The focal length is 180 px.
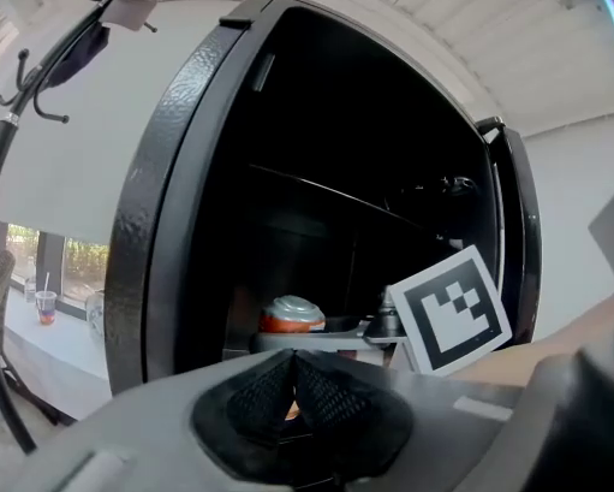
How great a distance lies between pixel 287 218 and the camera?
40.1 centimetres

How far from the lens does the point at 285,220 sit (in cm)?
39.9

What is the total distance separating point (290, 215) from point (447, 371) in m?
0.374

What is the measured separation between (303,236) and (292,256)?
5.4 cm

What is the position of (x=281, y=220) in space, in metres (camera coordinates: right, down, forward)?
(-0.055, -0.056, 0.395)

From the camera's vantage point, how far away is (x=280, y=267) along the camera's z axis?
1.282 feet

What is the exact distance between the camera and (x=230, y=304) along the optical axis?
0.346 meters

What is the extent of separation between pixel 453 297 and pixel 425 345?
32mm

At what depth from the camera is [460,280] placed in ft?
0.296

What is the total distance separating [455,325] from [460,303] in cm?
1.3

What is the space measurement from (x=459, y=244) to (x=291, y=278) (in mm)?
323

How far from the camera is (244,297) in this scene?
0.358m

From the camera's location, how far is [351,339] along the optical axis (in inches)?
4.48

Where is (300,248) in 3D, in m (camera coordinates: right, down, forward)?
(-0.013, 0.005, 0.411)

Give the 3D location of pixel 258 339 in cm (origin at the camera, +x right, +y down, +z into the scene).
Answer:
(-4.0, 7.9, 13.8)

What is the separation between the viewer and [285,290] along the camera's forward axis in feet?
1.291

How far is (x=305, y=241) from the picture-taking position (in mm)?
416

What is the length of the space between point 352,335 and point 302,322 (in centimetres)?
4.9
